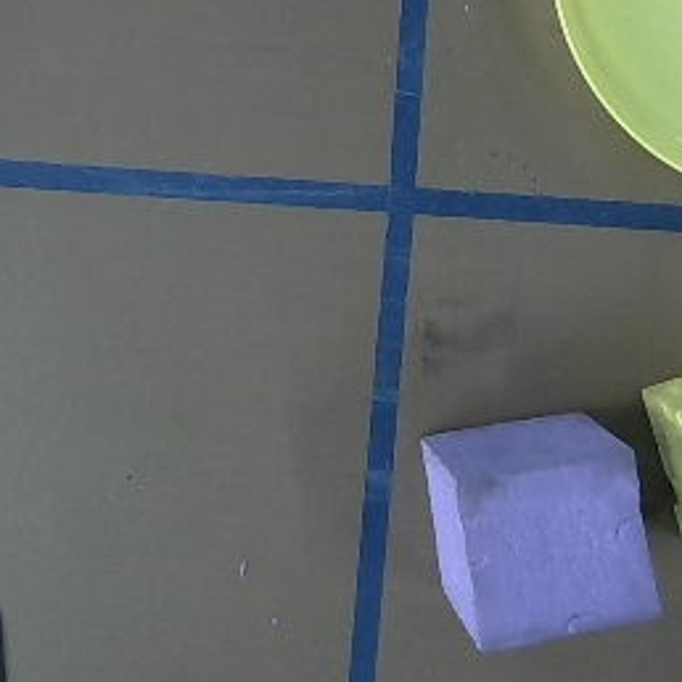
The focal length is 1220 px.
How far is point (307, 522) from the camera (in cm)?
45.3
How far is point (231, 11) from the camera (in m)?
0.44
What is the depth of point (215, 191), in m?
0.45
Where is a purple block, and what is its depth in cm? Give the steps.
Position in the image: (532, 498)
Edge pixels: (521, 422), (558, 636)
Size in the image = √((558 - 521)² + (636 - 422)²) = 217 px
True size ≈ 7.3 cm
Depth = focal length × true size / size in the image = 1220 × 7.3 / 217 = 41.0 cm
